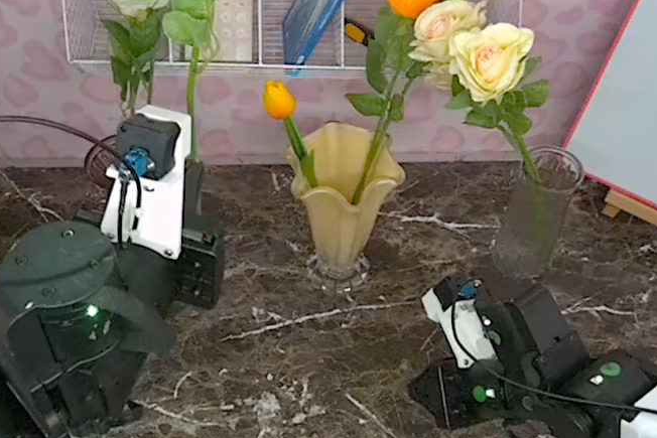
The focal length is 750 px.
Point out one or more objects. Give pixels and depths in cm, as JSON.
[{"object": "clear glass vase", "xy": [549, 173], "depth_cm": 100.2}, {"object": "yellow flower-shaped vase", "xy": [339, 222], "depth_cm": 94.0}, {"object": "blue book", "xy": [317, 5], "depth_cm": 91.2}]
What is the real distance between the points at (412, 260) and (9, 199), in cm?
64.0
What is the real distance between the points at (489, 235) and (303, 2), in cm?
44.2
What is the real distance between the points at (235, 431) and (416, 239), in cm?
39.6
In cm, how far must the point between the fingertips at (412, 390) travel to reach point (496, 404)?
14.4
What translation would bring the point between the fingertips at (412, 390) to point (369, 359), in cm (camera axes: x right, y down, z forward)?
-3.2, -0.3, 16.4
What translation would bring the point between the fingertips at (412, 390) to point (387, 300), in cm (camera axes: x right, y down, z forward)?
0.1, -7.5, 23.1
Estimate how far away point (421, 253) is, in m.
1.12
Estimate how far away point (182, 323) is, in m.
1.05
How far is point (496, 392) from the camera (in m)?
0.70
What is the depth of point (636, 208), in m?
1.11
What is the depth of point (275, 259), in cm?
110.9
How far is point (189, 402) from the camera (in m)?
0.96
